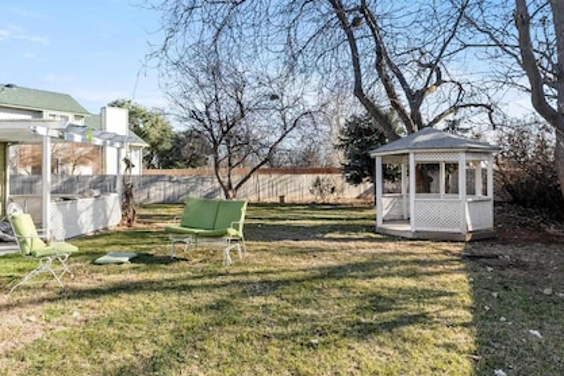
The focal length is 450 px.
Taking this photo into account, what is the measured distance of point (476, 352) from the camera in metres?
3.97

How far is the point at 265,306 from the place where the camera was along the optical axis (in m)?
5.13

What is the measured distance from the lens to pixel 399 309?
203 inches

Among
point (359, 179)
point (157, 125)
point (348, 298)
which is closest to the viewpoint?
point (348, 298)

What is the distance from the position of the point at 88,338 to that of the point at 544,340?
13.7 ft

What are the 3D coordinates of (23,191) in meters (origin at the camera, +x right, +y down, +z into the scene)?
(-12.73, 0.17, 21.39)

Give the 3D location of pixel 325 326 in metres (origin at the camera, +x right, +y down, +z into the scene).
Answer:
(0.42, 1.37, 4.50)

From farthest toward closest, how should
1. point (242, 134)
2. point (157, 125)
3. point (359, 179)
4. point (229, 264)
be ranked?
point (157, 125), point (359, 179), point (242, 134), point (229, 264)

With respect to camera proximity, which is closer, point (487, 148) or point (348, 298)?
point (348, 298)

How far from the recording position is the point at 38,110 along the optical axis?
2787cm

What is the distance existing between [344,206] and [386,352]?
17288 millimetres

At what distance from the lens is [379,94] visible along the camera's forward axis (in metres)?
14.6

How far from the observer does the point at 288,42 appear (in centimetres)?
1014

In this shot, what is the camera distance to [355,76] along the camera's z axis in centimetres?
1201

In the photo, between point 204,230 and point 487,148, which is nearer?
point 204,230

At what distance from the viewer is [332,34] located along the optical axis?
11.3m

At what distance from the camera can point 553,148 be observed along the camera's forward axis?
42.9 feet

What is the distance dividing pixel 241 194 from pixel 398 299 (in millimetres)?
18544

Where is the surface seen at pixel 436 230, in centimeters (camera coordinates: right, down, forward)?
(365, 102, 1104)

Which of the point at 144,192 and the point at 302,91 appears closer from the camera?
the point at 302,91

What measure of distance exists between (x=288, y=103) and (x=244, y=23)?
26.4 ft

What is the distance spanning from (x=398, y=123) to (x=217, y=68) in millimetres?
11324

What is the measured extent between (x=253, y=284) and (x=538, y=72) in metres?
8.61
